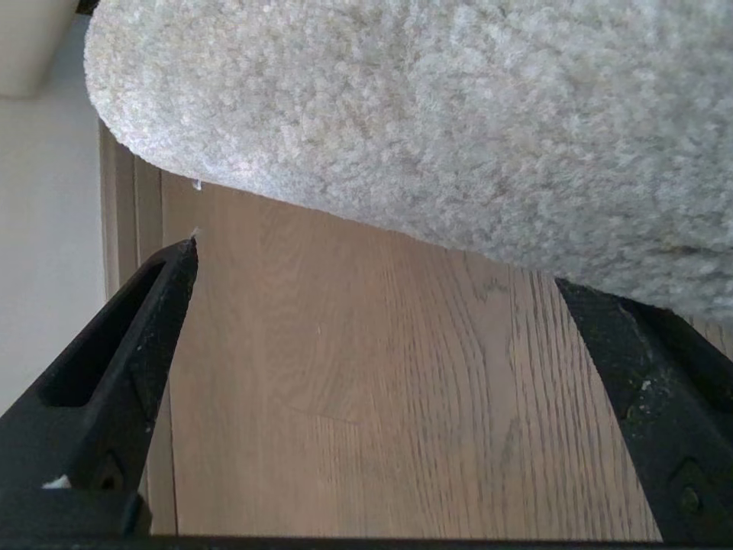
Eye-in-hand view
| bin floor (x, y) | not in the image |
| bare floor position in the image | (371, 397) |
